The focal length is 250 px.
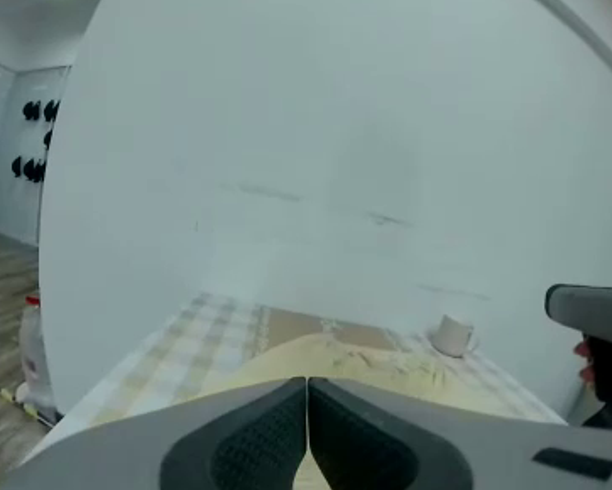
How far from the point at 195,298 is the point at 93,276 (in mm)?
340

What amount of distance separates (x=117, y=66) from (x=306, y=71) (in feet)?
1.728

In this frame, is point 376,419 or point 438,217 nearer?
point 376,419

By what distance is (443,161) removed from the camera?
0.617 meters

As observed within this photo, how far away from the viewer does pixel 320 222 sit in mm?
618

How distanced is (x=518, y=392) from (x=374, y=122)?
71.1cm

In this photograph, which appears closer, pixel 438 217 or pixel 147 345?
pixel 147 345

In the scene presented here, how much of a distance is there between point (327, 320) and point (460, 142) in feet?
1.961

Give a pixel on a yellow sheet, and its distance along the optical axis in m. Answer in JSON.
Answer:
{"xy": [391, 377], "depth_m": 0.424}

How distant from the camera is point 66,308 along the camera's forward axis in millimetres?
597

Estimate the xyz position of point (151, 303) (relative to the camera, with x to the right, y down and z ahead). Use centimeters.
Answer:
(-41.8, 15.5, 61.3)

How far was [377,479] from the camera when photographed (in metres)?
0.061

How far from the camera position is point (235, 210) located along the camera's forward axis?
60.2cm

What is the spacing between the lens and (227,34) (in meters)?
0.543

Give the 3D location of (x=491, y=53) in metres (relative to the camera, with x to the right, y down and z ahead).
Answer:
(0.569, -0.597, 0.584)

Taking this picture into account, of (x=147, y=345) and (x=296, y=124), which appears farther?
(x=296, y=124)

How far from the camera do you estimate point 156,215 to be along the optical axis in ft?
1.932

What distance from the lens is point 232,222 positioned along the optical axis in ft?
1.983
